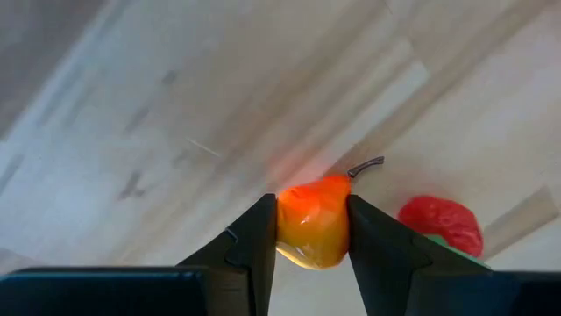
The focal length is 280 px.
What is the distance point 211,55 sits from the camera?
8.4cm

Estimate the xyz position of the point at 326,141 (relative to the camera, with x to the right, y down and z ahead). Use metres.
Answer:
(0.016, -0.007, 0.104)

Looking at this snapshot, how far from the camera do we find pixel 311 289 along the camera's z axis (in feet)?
0.461

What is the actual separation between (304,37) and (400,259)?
0.219ft

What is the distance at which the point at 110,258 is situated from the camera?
110 mm

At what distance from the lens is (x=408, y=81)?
99mm

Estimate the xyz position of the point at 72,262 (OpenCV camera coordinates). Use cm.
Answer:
(-8.1, 3.9, 10.8)

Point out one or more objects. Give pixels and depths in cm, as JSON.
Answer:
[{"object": "orange-yellow pear-shaped fruit", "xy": [312, 224], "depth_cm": 8.8}, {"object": "red strawberry", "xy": [441, 224], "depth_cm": 10.7}, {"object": "wooden table", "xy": [158, 132], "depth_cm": 9.1}]

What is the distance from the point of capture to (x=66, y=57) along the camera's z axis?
77mm

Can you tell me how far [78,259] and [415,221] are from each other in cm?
13.2

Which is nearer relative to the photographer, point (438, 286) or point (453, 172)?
point (438, 286)

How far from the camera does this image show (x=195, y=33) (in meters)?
0.080

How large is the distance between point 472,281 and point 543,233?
0.165m

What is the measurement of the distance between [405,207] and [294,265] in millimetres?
56

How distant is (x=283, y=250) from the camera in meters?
0.093

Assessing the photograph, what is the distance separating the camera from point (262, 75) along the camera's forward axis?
0.089 meters

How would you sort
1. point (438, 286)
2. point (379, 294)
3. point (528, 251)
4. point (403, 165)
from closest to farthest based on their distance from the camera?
1. point (438, 286)
2. point (379, 294)
3. point (403, 165)
4. point (528, 251)

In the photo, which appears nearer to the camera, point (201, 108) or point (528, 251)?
point (201, 108)
